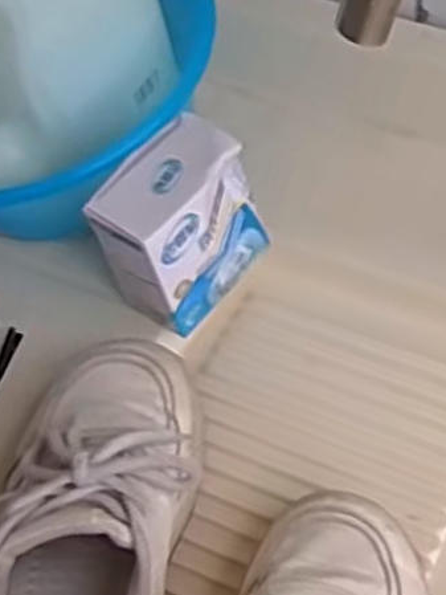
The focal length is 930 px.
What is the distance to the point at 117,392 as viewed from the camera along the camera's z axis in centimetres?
52.5

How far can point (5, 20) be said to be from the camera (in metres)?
0.54

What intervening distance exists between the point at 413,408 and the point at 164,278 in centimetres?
17.6

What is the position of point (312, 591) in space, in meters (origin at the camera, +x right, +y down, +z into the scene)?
(0.043, 0.139, 0.432)

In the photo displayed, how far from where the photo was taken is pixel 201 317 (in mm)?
605

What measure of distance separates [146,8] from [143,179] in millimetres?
128

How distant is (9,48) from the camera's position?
552mm

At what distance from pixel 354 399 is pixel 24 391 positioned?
0.21 meters

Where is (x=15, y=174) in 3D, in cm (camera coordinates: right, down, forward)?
(-12.8, -7.6, 60.4)

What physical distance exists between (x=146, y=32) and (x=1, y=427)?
0.881 ft

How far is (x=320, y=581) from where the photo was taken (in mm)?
437

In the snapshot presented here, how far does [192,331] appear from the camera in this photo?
0.61 m

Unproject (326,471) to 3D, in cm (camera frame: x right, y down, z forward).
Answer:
(6.3, 10.6, 55.6)

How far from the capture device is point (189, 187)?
545mm

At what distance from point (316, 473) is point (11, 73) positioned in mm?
297

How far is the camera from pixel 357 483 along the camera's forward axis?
548mm

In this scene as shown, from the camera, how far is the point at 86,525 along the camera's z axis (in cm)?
42.1
